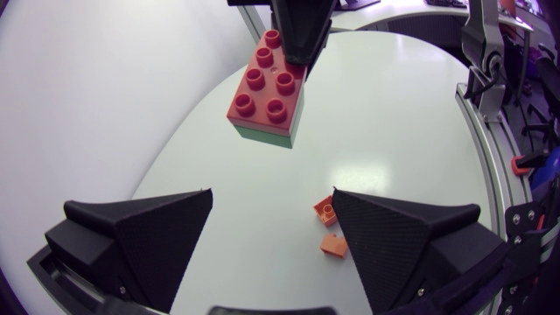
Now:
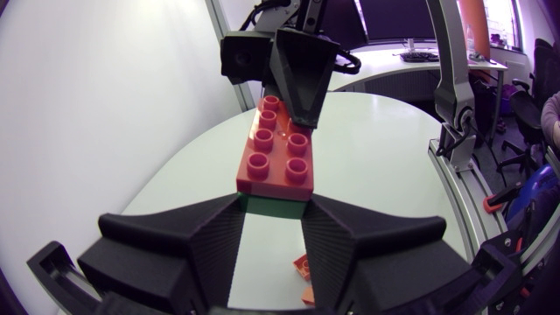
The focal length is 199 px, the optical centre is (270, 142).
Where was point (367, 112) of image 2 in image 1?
[392, 52]
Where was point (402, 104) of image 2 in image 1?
[427, 46]
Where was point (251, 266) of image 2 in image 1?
[272, 211]
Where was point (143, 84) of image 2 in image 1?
[155, 41]
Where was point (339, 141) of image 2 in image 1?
[363, 79]
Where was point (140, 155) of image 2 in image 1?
[160, 110]
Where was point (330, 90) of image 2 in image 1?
[350, 29]
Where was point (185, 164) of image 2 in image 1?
[206, 111]
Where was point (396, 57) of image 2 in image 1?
[420, 0]
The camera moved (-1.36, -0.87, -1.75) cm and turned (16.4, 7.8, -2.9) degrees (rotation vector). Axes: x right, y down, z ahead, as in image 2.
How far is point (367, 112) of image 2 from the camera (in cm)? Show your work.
Match in image 1: (392, 52)
Lens distortion: too large to triangulate
Depth: about 60.2 cm
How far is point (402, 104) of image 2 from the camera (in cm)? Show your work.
Match in image 1: (427, 46)
Lens distortion: too large to triangulate
Depth: about 57.9 cm
